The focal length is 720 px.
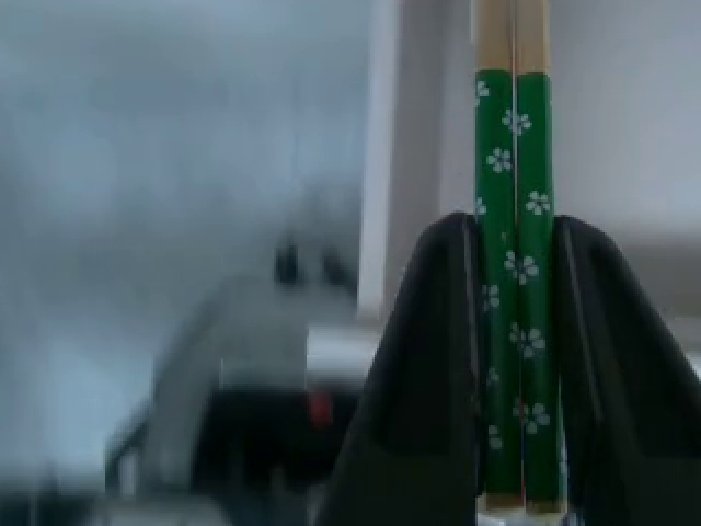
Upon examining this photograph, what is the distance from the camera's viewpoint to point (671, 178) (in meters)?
0.533

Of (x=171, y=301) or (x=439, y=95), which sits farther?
(x=171, y=301)

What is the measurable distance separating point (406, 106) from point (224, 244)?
0.607m

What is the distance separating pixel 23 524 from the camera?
54.2cm

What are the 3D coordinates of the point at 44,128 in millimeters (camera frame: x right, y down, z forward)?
(-440, -198, 1134)

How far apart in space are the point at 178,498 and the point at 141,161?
2.188 ft

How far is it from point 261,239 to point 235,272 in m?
0.062

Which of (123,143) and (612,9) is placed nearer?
(612,9)

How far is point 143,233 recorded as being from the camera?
1092 mm

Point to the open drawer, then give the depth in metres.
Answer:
(684,106), 0.528 metres

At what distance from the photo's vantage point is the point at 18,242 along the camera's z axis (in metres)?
1.175

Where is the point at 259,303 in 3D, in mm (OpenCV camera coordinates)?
(-96, 45, 821)

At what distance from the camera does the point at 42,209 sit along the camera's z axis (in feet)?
3.781

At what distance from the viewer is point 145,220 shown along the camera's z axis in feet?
3.572

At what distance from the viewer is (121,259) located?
111.0 centimetres

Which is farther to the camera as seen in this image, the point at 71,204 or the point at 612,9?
the point at 71,204

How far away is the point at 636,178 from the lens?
1.777 feet

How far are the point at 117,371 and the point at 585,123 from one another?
2.723ft
